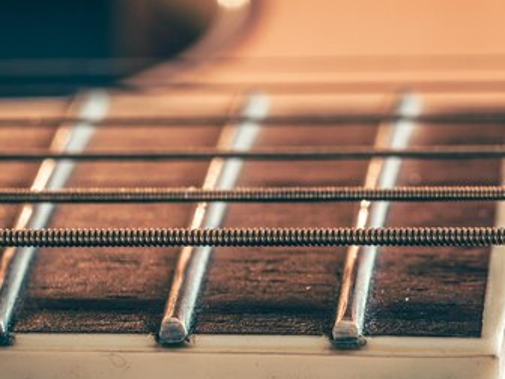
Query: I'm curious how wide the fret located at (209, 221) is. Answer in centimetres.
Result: 0.2 cm
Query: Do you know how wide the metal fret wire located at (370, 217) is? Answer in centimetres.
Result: 0.2 cm
